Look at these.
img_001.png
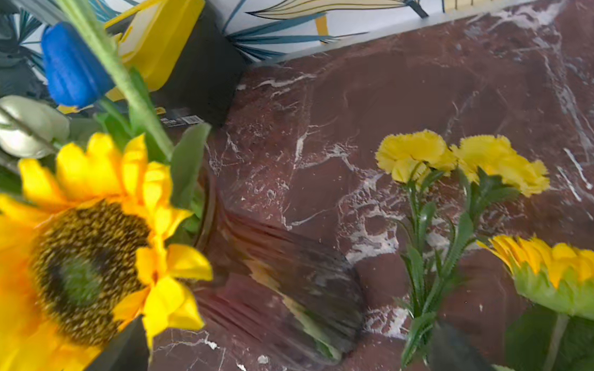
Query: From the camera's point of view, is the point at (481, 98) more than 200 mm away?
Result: yep
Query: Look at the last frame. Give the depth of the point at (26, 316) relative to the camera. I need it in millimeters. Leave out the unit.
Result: 138
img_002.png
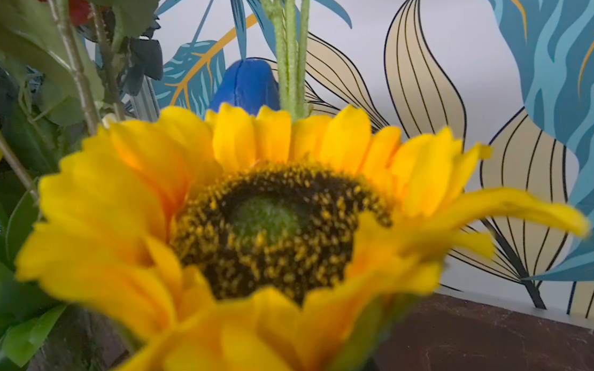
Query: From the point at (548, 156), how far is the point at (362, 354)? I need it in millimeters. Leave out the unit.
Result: 405
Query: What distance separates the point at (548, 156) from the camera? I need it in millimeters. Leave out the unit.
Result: 384
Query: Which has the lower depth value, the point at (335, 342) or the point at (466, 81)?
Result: point at (335, 342)
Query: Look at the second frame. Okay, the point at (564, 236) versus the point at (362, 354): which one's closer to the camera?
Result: point at (362, 354)
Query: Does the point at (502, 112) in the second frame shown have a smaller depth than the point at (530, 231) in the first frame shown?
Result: nope
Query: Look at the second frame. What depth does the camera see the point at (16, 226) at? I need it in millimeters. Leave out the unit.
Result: 191
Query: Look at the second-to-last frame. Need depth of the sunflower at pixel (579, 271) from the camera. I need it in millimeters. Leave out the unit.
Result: 231
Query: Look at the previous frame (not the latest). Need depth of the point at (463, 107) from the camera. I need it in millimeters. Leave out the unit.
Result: 381
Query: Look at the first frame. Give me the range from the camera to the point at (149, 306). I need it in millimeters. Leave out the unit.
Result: 124
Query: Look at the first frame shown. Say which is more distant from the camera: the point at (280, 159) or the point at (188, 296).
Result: point at (280, 159)
